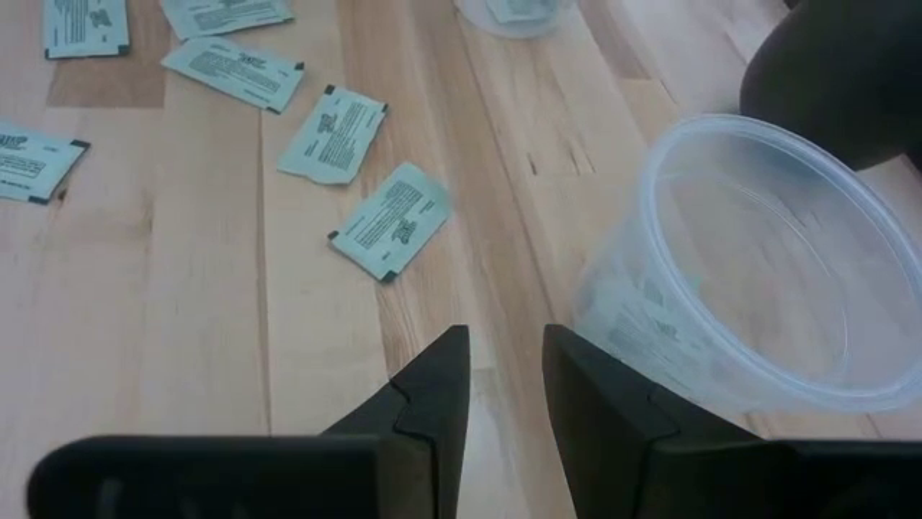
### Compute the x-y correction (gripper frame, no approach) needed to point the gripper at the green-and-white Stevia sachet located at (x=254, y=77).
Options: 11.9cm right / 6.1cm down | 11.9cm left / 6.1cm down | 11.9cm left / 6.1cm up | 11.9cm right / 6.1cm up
11.9cm left / 6.1cm up

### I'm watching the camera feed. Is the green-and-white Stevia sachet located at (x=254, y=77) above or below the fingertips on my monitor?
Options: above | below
above

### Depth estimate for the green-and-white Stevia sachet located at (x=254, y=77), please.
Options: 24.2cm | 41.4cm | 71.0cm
24.2cm

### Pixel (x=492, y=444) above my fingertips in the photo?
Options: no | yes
no

